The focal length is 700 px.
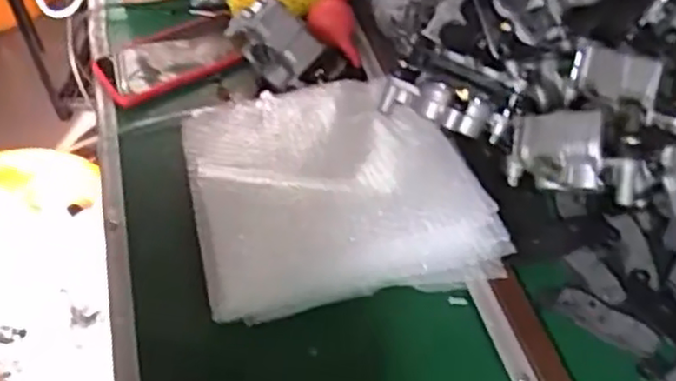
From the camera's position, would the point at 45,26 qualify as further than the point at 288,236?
Yes

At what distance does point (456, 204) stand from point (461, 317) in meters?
0.084

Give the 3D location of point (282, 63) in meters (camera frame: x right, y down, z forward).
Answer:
(-0.052, -0.119, 0.653)

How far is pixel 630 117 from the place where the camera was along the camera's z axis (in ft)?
1.763

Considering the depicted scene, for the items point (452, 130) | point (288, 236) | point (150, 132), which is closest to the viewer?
point (288, 236)

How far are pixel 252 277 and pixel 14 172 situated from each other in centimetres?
95.2

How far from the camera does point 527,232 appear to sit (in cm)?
56.0

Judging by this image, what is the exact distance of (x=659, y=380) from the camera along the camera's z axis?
0.489 m

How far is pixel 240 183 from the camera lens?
549 millimetres

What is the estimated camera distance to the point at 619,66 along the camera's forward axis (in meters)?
0.553

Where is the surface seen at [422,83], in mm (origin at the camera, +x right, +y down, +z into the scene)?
(74, -94, 610)

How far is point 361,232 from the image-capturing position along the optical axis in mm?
503

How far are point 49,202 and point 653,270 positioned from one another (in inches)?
40.15

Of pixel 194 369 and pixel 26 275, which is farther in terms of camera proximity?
pixel 26 275

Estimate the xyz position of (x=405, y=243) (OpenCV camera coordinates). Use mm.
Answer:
(48, 38, 502)

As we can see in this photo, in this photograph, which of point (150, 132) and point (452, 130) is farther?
point (150, 132)

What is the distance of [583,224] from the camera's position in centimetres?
57.5

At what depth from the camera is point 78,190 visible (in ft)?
3.999

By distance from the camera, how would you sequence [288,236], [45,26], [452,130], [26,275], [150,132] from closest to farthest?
1. [288,236]
2. [452,130]
3. [150,132]
4. [26,275]
5. [45,26]

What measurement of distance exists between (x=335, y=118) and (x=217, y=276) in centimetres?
17.1

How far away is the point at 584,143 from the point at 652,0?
0.554 ft

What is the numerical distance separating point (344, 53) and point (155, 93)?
195 mm

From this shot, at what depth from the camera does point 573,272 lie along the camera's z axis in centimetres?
54.9
